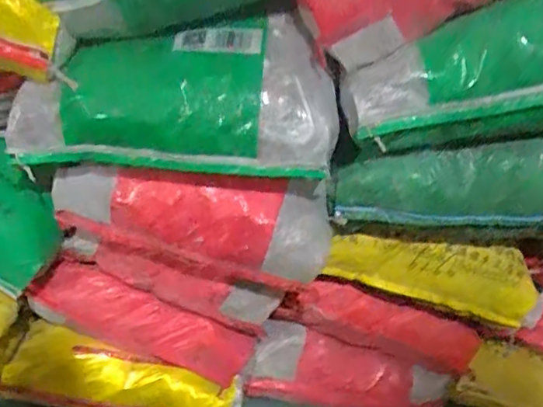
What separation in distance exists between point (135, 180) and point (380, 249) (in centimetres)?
34.2

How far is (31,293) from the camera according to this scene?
848mm

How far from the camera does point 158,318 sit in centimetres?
86.1

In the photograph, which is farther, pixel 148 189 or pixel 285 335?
pixel 285 335

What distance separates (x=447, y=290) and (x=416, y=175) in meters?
0.23

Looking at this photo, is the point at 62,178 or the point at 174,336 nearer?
the point at 62,178

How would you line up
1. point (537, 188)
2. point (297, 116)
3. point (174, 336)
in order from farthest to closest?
point (174, 336), point (537, 188), point (297, 116)

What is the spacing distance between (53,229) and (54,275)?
0.337ft

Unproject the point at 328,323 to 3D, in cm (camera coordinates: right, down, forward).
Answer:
(8.8, 18.7, 89.4)

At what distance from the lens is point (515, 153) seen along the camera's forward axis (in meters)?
0.66

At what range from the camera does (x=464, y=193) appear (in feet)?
2.23

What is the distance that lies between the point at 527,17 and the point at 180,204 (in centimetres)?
42.0

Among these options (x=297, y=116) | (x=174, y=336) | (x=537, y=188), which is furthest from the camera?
(x=174, y=336)

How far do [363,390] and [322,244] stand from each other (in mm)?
370

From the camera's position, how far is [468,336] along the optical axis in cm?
91.5

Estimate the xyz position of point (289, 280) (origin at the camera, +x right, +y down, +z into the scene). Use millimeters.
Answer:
(22, 96, 724)

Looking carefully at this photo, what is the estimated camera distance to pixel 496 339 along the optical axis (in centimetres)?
88.6

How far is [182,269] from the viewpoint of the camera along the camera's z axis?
2.639ft

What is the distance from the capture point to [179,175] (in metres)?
0.66

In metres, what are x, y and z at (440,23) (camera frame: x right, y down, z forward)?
(0.172, -0.182, 0.583)

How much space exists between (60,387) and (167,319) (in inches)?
8.67

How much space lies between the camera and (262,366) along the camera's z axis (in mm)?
945

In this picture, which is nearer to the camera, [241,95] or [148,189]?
[241,95]
